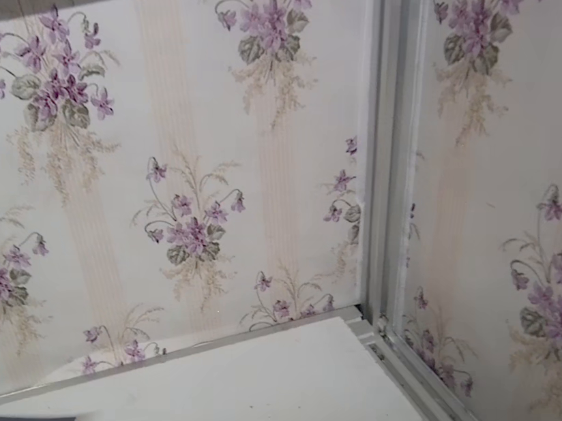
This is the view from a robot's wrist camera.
How far does the camera sit from the point at x=317, y=19? Round it.
Answer:
Approximately 48 cm.
How far from the camera would you say the point at x=123, y=276 is? Round it.
Answer:
Approximately 49 cm.
In this image, is the point at x=230, y=244 over 40 cm away from the camera?
Answer:
Yes.
how far apart the point at x=273, y=346 and the point at x=392, y=56
Round it.
Answer:
Approximately 31 cm.
For this image, determine the depth of the point at x=223, y=14. Round it.
Answer:
Approximately 44 cm.
Estimate depth: the point at x=273, y=346. Round it.
Answer:
Approximately 52 cm.
Tell me the distance between the camera and the point at x=392, y=56. Round it.
Answer:
Approximately 50 cm.
